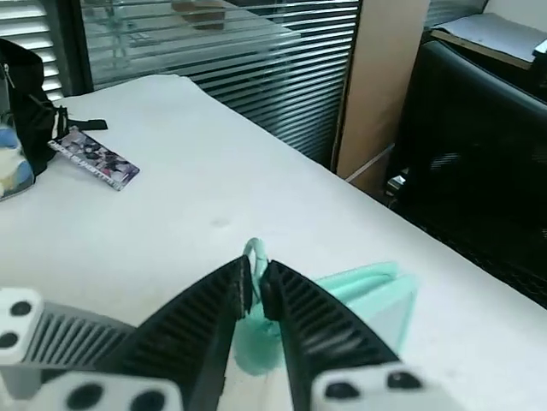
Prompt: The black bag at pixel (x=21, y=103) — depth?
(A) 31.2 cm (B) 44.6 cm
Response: B

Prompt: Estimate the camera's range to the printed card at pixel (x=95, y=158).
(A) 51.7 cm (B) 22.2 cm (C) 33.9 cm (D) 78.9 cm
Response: A

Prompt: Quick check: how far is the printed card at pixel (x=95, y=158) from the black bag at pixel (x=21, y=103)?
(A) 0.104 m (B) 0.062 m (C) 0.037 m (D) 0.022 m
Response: A

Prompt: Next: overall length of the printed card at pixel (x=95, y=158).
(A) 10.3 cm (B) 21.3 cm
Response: A

